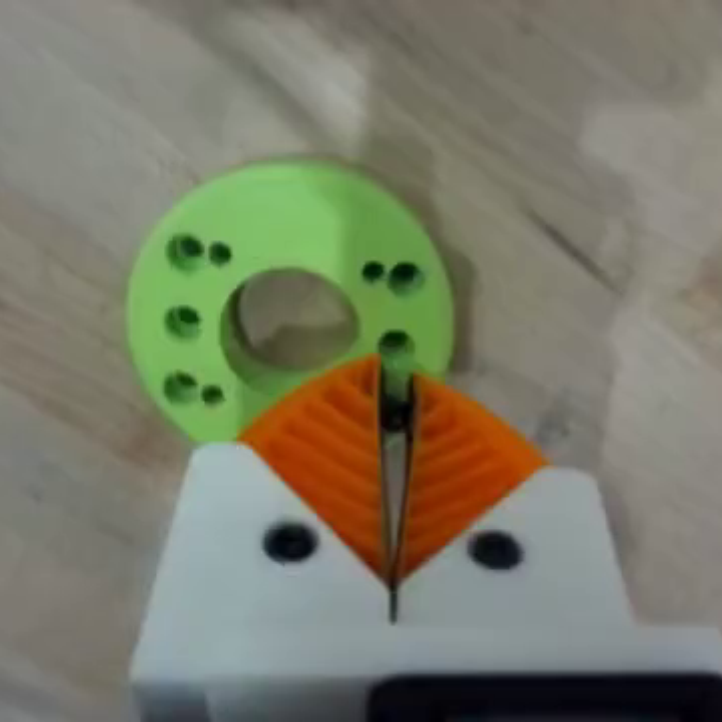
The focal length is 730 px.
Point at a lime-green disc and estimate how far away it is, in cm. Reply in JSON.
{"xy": [291, 213], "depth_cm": 20.5}
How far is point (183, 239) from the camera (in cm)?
20.6
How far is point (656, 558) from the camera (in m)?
0.249
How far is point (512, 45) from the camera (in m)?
0.197
